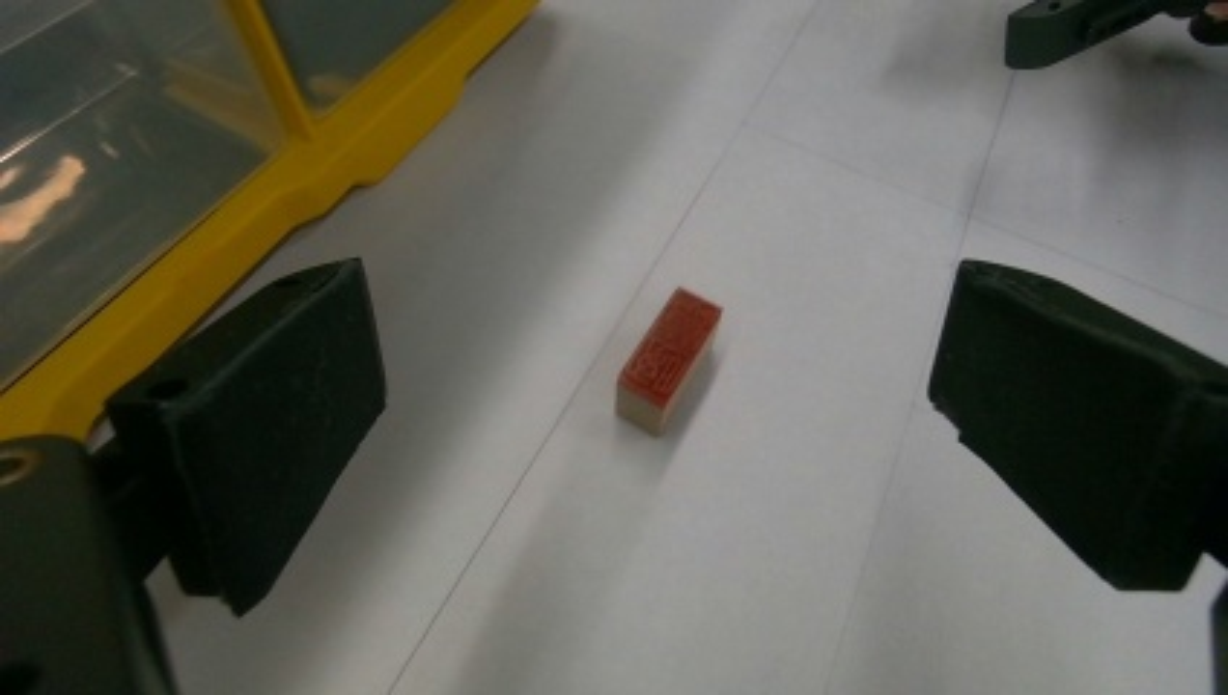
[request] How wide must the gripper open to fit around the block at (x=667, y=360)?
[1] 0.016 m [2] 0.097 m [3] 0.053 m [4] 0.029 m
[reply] [1]
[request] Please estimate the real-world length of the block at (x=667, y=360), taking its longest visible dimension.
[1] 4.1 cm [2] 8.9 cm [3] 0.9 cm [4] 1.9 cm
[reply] [1]
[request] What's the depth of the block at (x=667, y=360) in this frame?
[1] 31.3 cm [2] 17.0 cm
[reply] [2]
